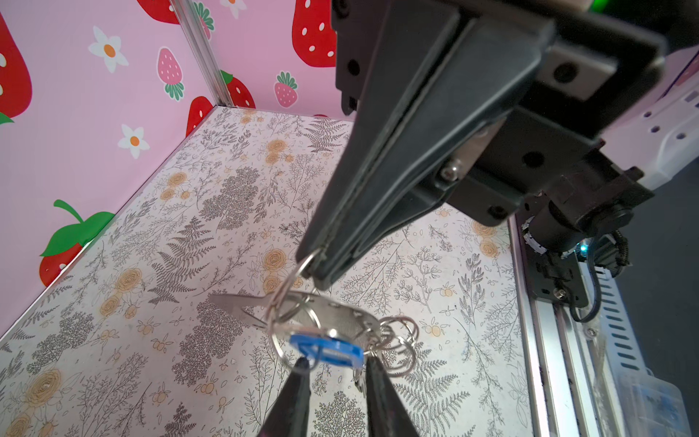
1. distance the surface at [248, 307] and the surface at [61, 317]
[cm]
29.1
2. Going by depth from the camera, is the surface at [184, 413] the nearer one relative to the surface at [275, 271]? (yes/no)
yes
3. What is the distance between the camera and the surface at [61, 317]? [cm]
37.2
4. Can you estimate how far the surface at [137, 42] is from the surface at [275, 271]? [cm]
52.5
